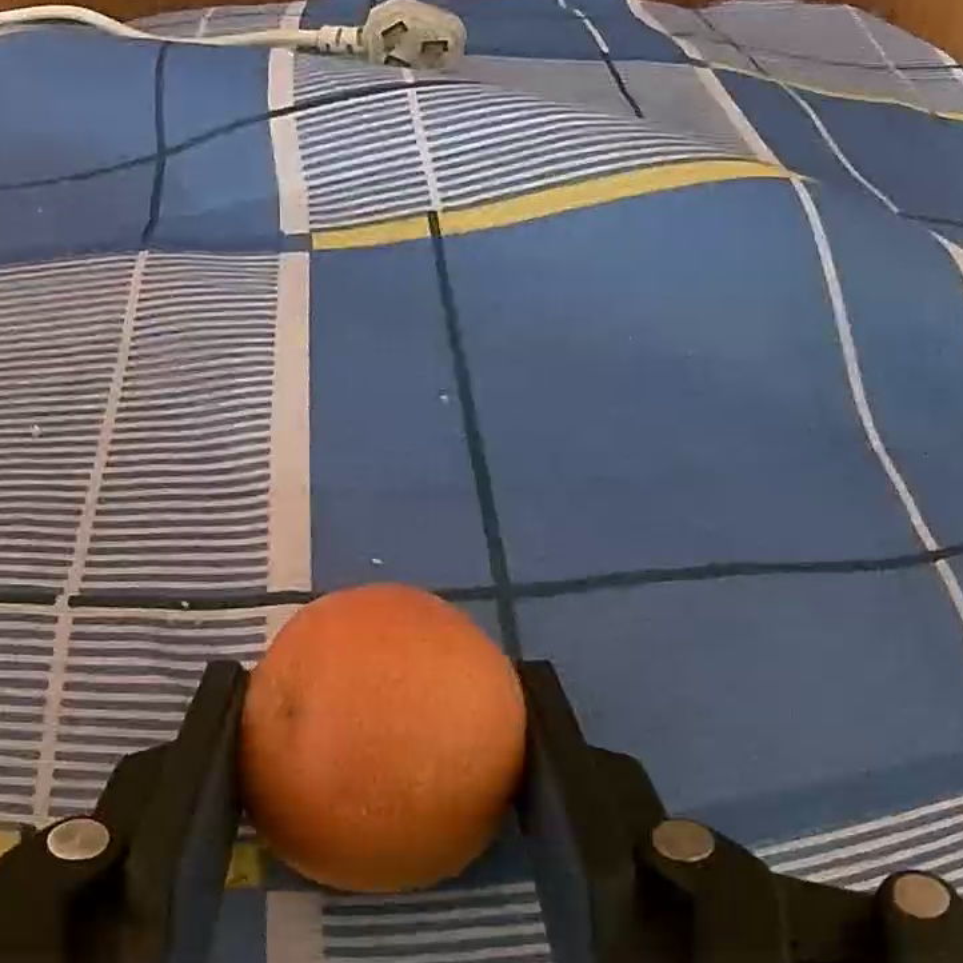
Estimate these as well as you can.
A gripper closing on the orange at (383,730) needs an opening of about 35 mm.
